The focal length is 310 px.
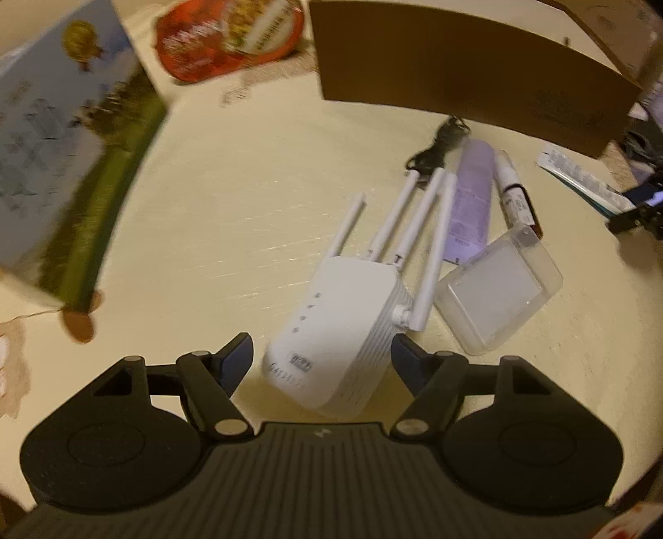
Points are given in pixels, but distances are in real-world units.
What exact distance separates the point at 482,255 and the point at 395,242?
0.07 m

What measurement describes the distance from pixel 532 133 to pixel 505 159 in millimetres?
88

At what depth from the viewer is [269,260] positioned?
0.23 meters

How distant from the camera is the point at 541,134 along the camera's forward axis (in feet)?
0.82

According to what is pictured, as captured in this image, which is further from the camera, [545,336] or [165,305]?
[165,305]

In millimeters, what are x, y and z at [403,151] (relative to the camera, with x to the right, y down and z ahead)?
(74, -101, 261)

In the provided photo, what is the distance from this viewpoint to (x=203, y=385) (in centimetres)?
7.8

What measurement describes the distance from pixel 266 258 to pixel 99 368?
0.583ft

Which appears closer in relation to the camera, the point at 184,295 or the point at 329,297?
the point at 329,297

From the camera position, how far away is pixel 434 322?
0.642 feet

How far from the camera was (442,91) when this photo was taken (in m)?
0.25

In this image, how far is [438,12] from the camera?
0.577 feet

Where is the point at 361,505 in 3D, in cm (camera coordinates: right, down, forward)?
(0.7, 4.1, 4.0)

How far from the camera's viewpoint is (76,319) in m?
0.22

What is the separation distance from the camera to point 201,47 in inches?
12.68

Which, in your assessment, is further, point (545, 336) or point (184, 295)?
point (184, 295)

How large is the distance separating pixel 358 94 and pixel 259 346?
0.26 metres

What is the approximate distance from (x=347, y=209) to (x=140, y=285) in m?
0.19

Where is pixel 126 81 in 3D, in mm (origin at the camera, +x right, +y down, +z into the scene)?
(-213, -198, 242)

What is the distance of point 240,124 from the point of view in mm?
302

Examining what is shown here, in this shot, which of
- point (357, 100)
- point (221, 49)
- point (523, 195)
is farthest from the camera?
point (221, 49)

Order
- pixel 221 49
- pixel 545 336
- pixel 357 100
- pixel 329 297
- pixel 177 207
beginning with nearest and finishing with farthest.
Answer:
pixel 329 297
pixel 545 336
pixel 177 207
pixel 357 100
pixel 221 49
